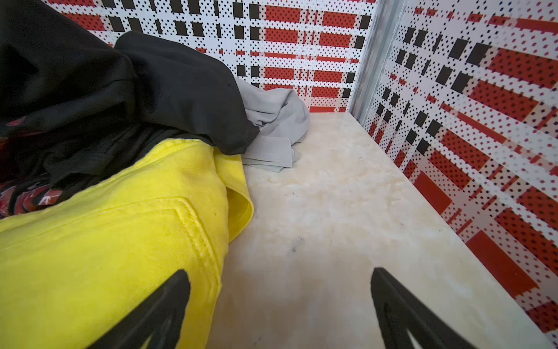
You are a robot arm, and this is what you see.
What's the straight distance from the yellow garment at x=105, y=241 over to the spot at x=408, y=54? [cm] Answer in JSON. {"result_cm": 47.9}
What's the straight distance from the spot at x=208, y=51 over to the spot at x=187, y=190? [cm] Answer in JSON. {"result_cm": 36.9}
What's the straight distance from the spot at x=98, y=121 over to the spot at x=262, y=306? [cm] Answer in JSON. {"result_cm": 19.3}
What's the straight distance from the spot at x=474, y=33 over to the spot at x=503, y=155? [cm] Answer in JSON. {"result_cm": 15.6}
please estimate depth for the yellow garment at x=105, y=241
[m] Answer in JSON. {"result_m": 0.107}
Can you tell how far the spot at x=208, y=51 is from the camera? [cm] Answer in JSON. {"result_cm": 40.4}
